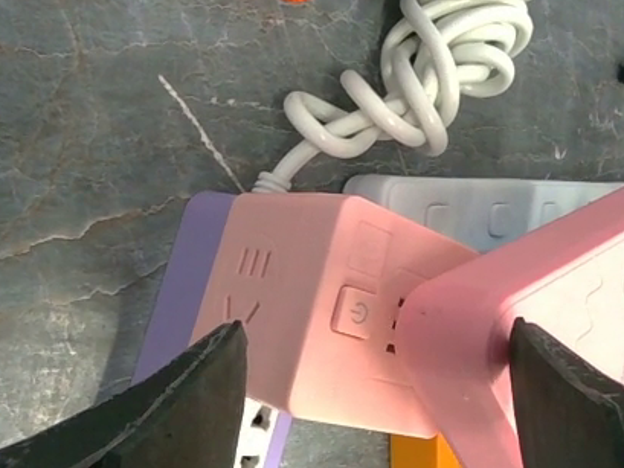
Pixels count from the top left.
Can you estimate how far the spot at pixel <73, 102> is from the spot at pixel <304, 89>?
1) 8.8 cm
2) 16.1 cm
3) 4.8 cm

1

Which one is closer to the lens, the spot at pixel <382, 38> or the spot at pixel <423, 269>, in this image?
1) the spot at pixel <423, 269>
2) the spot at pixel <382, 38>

1

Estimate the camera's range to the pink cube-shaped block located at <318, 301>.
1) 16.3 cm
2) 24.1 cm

1

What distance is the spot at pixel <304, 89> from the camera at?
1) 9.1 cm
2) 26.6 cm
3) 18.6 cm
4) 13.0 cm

2

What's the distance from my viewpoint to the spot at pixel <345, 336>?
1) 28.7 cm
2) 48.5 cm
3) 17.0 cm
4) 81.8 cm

3

